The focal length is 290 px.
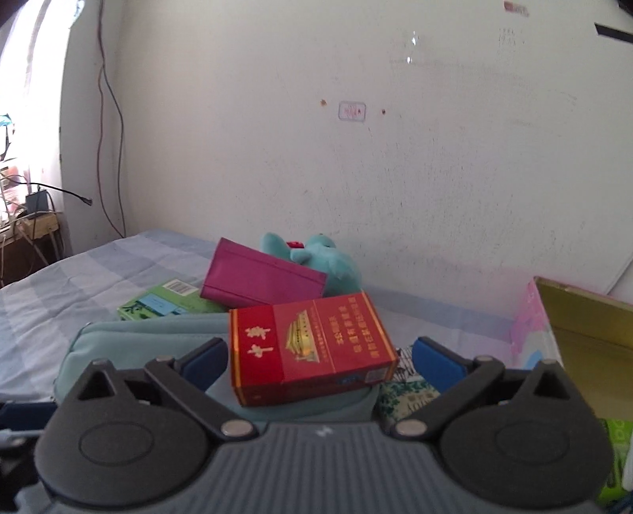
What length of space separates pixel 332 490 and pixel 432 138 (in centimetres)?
32.2

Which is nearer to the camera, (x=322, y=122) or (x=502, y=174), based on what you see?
(x=502, y=174)

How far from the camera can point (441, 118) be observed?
266 millimetres

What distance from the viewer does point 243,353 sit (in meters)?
0.136

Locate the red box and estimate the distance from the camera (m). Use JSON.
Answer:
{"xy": [313, 348], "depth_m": 0.141}

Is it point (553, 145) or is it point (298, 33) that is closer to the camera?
point (553, 145)

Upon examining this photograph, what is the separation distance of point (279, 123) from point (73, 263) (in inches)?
14.37

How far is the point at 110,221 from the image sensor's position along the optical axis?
54.2 cm

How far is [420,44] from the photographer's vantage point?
0.780 ft

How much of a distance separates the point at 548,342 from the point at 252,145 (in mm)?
399

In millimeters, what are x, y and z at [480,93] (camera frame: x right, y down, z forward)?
(166, -191, 236)

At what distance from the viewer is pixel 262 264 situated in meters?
0.230

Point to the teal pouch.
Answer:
(131, 336)

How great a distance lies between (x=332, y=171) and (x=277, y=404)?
28.1 cm

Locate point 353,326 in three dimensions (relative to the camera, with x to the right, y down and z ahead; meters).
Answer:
(0.016, 0.029, 0.152)

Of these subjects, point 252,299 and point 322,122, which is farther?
point 322,122

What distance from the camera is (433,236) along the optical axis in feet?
1.047

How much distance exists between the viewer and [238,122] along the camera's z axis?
1.197 feet

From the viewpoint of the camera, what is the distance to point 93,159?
0.455 metres
